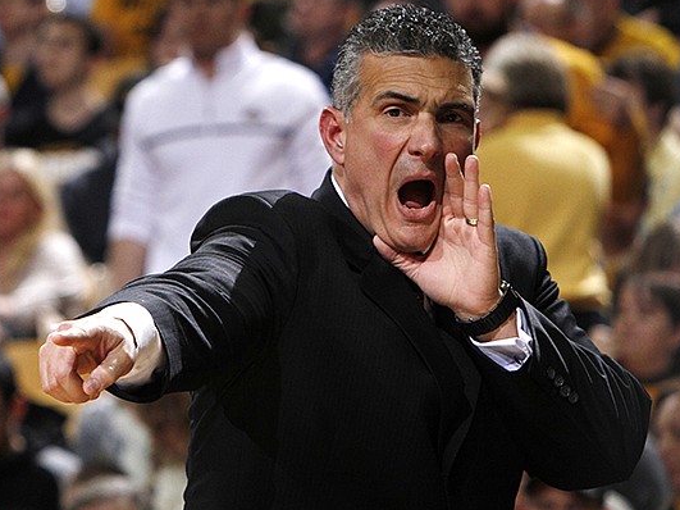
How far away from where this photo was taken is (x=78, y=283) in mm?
14370

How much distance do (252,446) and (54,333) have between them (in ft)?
2.72

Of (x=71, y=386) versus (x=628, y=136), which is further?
(x=628, y=136)

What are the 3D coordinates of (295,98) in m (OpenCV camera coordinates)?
(-0.16, -0.55, 11.57)

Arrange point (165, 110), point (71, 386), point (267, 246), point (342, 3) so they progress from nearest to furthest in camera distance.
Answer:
point (71, 386), point (267, 246), point (165, 110), point (342, 3)

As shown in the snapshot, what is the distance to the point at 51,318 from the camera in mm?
14050

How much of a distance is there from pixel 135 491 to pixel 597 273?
177cm

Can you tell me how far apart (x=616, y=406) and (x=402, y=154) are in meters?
0.55

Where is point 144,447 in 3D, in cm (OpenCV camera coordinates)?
(-73, 71, 1226)

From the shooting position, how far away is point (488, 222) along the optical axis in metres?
5.37

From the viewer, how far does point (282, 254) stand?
5.33 m

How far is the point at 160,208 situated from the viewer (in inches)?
470

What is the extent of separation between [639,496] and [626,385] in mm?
5091

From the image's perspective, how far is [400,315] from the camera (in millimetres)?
5380

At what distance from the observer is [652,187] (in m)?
13.5

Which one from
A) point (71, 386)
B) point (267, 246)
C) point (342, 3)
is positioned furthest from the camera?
point (342, 3)

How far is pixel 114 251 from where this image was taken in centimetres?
1222

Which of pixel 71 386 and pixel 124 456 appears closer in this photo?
pixel 71 386

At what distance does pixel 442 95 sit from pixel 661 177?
8062 mm

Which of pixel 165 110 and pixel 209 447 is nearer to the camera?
pixel 209 447

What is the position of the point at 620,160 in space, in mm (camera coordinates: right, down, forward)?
(1136, -381, 13403)

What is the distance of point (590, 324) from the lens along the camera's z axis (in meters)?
11.4

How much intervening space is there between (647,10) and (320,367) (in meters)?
13.3
